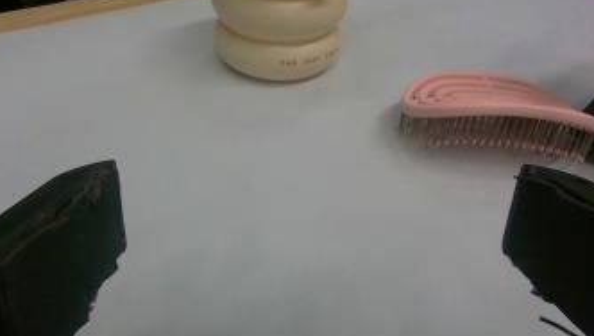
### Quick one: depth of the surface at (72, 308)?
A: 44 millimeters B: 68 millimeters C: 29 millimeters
B

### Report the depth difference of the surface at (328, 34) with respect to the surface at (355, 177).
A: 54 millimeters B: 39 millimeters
A

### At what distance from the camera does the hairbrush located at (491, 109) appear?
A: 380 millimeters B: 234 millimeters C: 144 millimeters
B

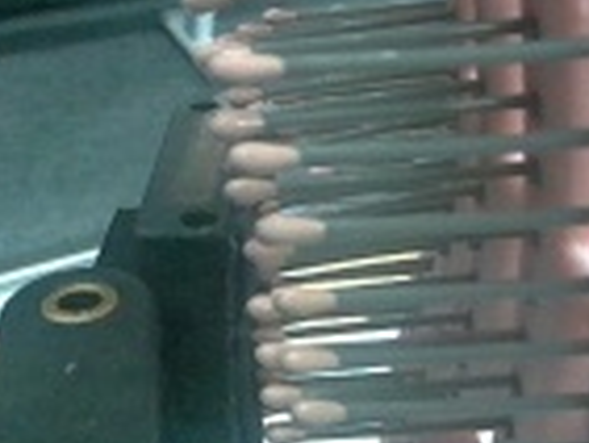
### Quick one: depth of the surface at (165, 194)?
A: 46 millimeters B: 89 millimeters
B

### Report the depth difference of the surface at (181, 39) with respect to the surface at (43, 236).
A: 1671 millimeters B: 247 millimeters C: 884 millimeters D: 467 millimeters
D

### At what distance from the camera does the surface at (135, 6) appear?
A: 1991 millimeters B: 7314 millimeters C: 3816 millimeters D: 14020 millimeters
A

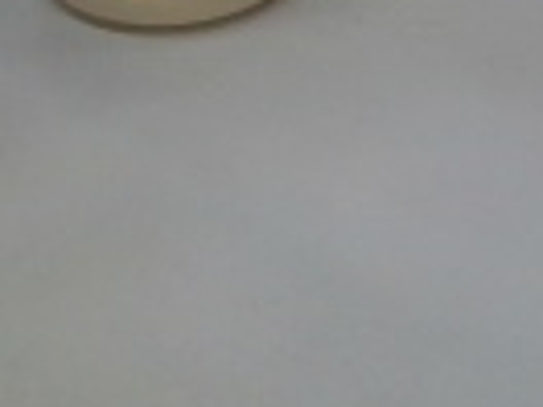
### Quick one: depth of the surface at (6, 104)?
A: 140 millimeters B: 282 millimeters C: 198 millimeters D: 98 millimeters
B

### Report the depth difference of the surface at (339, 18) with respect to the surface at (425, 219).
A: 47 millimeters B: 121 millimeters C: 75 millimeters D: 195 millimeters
C

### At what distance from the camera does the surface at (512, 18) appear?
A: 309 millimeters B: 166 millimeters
A

